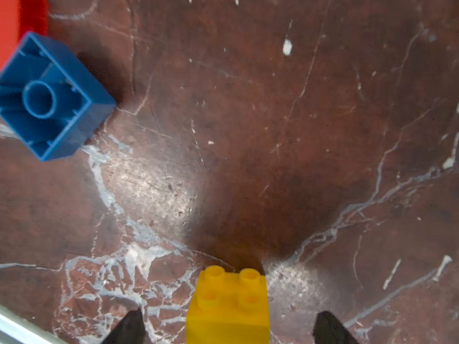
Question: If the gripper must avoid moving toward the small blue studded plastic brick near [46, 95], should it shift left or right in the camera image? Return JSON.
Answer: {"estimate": "right"}

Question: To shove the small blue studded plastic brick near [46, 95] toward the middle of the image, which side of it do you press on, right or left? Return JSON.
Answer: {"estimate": "left"}

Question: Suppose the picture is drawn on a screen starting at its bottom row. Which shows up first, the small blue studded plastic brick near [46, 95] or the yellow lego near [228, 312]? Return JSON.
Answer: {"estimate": "the yellow lego"}

